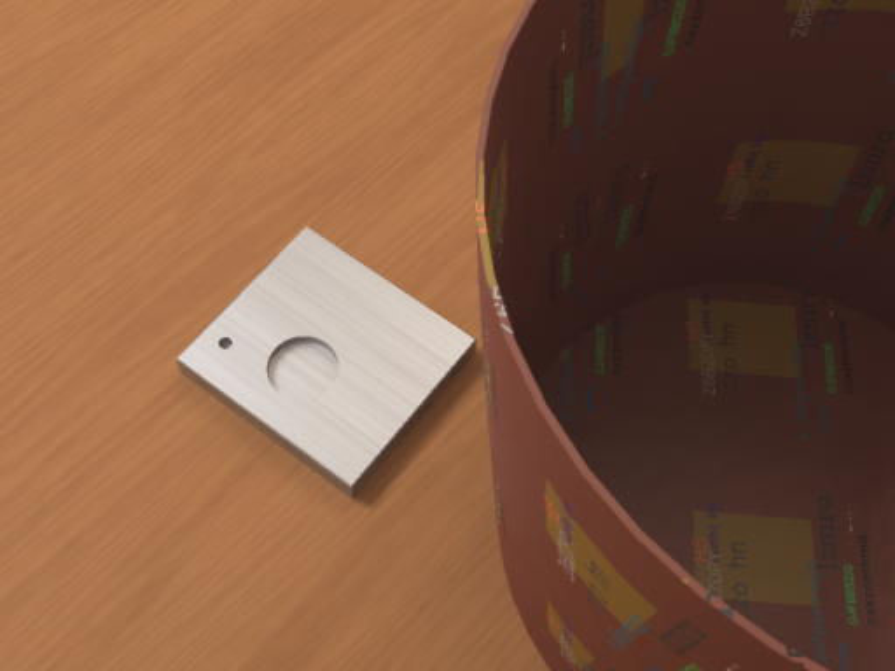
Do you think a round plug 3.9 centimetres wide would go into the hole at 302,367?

No

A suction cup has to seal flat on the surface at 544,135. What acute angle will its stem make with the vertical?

About 85 degrees

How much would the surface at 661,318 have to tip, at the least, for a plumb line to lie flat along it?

About 90 degrees

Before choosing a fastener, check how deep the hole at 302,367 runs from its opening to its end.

About 0.4 centimetres

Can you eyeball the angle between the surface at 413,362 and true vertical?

About 90 degrees

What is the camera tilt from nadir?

About 28 degrees

